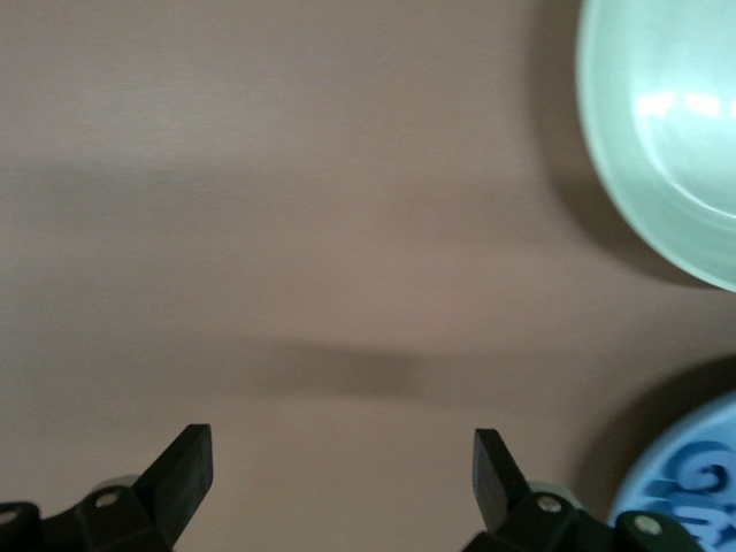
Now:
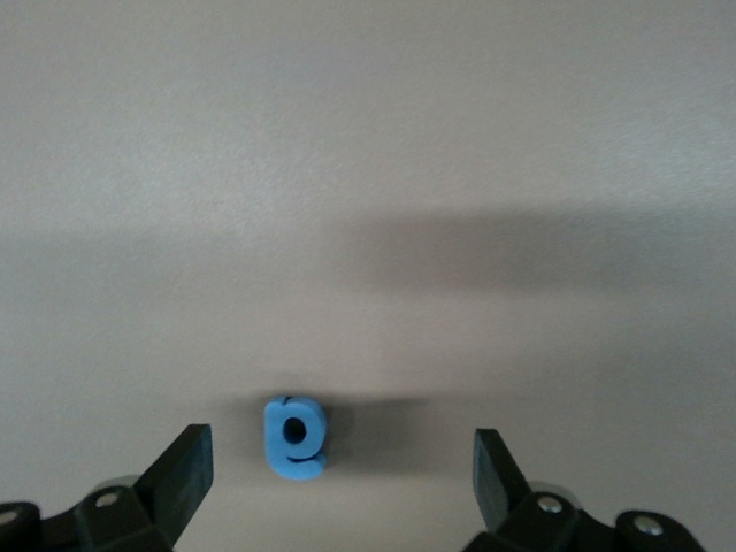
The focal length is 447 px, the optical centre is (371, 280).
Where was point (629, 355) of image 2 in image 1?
[83, 302]
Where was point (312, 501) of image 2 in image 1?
out of view
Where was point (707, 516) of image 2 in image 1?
[156, 422]
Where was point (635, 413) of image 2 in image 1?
[95, 344]
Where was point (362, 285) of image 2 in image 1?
out of view
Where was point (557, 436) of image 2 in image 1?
[44, 357]
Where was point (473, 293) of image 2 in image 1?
out of view
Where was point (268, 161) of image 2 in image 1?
out of view
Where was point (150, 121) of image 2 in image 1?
out of view
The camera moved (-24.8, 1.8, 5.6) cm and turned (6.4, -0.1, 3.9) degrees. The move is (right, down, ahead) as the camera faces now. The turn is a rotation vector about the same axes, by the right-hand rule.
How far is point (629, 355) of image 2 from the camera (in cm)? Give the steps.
In image 1: (83, 302)
Lens distortion: small
Without the rotation = (83, 302) rotated by (-6.4, 0.1, -3.9) degrees = (84, 372)
Parallax in x = 84 - 629 = -545 px
Pixels from centre = 84 - 371 = -287 px
Depth = (focal length · move right - pixels from centre · move ahead) / parallax = (447 · (-24.8) - (-287) · 5.6) / (-545) = (-11085.6 - (-1607.2)) / (-545) = -9478.4 / (-545) = 17.4 cm
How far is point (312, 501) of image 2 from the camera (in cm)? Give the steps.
In image 1: out of view, so can't triangulate
Estimated depth ≈ 19.0 cm
